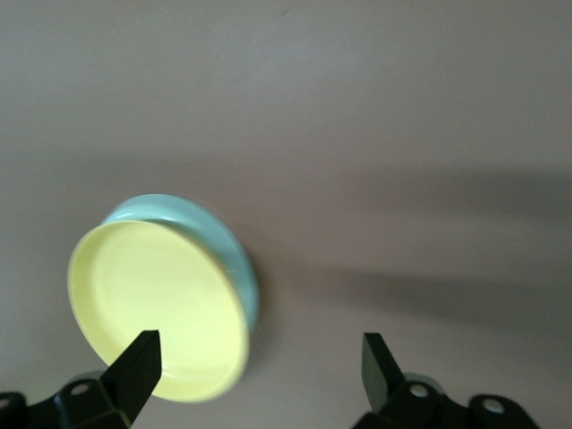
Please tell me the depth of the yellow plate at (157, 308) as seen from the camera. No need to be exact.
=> 0.33 metres
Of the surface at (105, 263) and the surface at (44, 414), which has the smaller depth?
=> the surface at (44, 414)
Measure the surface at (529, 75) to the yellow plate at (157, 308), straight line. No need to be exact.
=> 0.34 metres
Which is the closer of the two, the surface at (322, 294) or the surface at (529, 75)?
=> the surface at (529, 75)
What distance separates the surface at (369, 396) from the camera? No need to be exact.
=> 0.13 metres
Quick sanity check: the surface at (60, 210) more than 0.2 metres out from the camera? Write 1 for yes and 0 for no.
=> 1
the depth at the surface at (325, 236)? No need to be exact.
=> 0.27 metres
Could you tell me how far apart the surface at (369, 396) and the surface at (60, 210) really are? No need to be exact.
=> 0.35 metres
